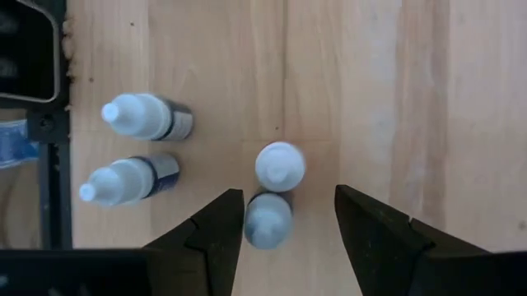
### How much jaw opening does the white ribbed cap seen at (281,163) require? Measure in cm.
1.6

